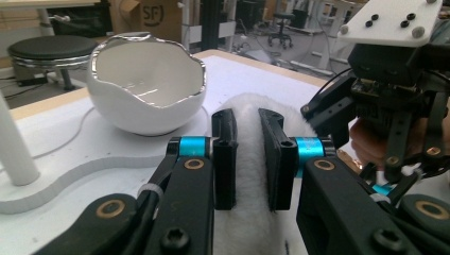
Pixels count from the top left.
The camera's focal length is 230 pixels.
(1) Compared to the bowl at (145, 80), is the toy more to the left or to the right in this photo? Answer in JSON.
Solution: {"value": "right"}
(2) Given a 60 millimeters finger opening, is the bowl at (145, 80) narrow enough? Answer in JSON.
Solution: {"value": false}
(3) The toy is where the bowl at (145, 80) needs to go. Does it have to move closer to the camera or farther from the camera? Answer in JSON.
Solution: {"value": "closer"}
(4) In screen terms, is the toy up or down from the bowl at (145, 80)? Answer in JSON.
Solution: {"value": "down"}
